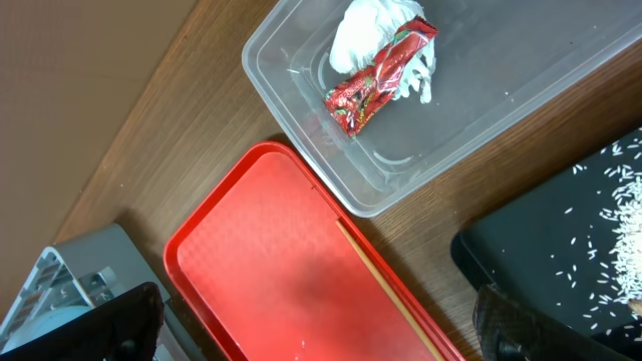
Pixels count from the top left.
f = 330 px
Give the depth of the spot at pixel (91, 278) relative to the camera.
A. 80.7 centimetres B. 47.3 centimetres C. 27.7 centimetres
B
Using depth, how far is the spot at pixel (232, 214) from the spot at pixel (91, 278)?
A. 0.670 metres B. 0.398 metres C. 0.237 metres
C
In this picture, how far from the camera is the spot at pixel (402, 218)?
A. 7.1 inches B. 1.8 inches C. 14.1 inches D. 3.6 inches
C
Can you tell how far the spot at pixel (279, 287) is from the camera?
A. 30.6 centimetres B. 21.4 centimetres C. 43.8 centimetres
C
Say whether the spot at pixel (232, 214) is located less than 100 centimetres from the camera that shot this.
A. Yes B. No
A
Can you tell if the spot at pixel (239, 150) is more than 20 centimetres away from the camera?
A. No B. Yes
B
